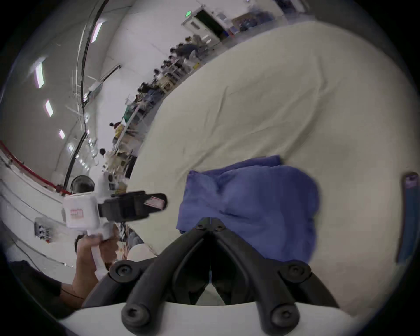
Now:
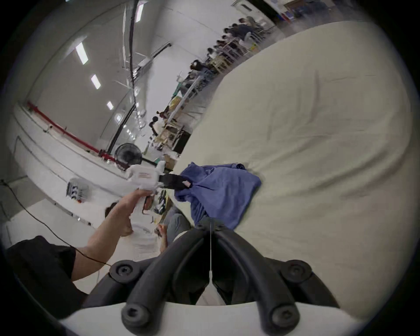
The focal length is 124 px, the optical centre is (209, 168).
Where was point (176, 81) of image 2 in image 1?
[125, 105]
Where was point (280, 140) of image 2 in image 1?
[190, 156]
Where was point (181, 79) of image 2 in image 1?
[129, 102]
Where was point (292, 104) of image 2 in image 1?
[201, 123]
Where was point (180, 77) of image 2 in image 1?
[129, 100]
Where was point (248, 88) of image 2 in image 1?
[176, 111]
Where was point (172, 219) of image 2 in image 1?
[133, 243]
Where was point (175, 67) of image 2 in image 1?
[124, 90]
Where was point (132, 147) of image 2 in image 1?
[85, 179]
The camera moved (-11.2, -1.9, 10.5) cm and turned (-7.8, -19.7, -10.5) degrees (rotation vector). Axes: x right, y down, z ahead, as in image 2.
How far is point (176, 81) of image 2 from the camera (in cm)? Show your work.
Same point in image 1: (125, 105)
Lens distortion: too large to triangulate
Estimated depth ≈ 895.7 cm
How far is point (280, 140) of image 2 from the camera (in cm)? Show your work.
Same point in image 1: (190, 156)
Lens distortion: too large to triangulate
Estimated depth ≈ 31.5 cm
